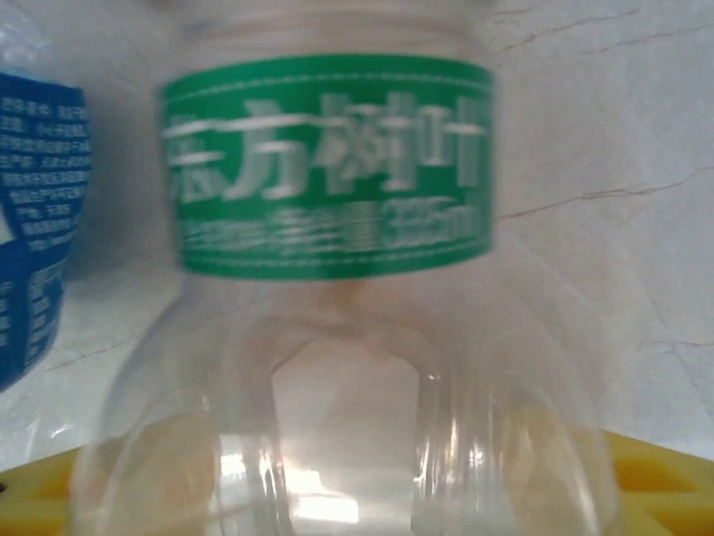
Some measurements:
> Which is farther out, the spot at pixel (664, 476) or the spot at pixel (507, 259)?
the spot at pixel (507, 259)
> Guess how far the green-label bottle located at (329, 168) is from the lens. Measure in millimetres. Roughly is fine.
~70 mm
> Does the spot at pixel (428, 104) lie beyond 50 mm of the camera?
yes
